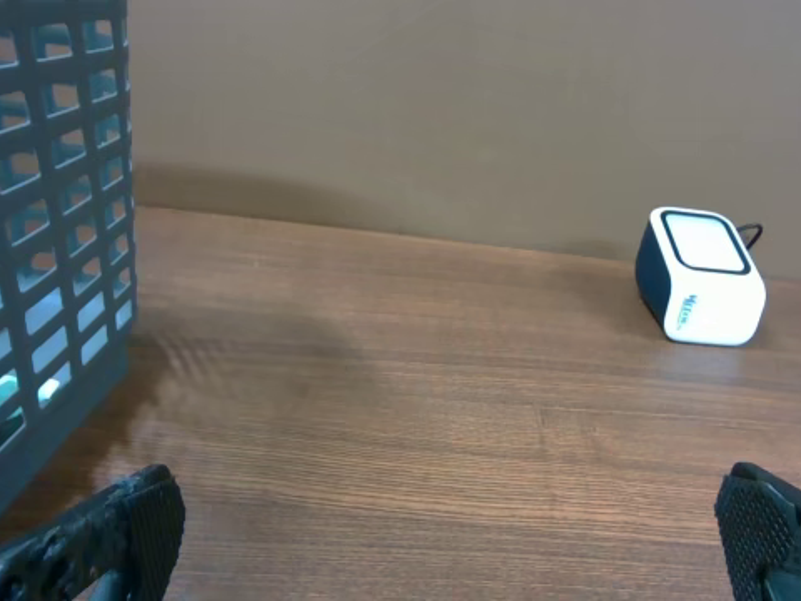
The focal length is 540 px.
Q1. Suppose the white barcode scanner is slid to the right in the camera's view while the gripper stays still. Relative to the gripper, is the white barcode scanner moving away from it or toward it?
A1. away from it

Q2. If this photo were printed mirror-reversed across a two-page spread, which page would the white barcode scanner be on, left or right?
A2. left

Q3. Pulling the grey grid basket seen at (24, 77) to centre it in the picture: is the leading edge its right or left side?
A3. right

